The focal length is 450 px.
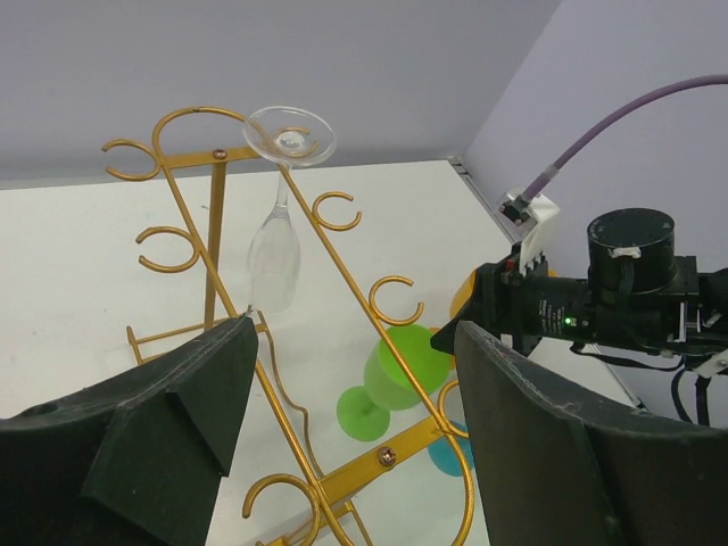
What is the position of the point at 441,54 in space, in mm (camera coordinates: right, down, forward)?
(133, -409, 809)

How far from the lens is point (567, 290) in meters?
0.371

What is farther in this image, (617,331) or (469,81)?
(469,81)

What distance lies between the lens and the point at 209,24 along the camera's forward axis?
588mm

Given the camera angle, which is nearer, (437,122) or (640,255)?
(640,255)

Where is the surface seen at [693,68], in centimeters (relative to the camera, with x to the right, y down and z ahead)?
(50.1, -32.2, 68.0)

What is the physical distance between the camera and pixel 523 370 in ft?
0.321

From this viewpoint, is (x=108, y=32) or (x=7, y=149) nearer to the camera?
(x=108, y=32)

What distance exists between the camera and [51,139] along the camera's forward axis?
2.049ft

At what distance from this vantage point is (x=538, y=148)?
0.927 m

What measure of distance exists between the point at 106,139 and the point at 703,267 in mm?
954

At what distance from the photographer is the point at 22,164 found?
63.6cm

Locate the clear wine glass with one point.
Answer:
(274,255)

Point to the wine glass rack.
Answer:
(213,239)

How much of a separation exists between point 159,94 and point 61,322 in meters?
0.344

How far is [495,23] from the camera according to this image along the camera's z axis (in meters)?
0.801

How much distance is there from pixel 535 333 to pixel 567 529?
34.3 cm

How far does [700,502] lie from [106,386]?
9.6 centimetres

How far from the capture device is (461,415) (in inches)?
24.84
